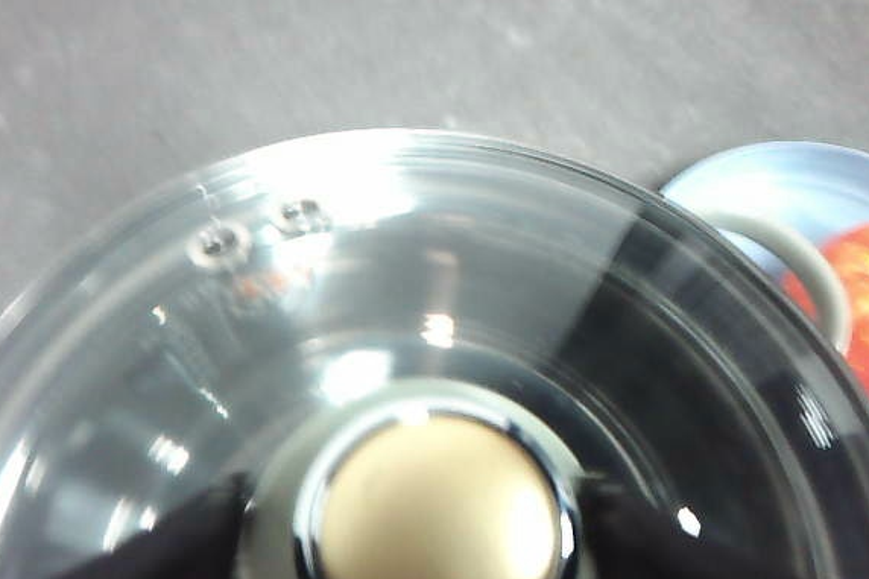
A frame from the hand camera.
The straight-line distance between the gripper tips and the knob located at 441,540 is 0.024m.
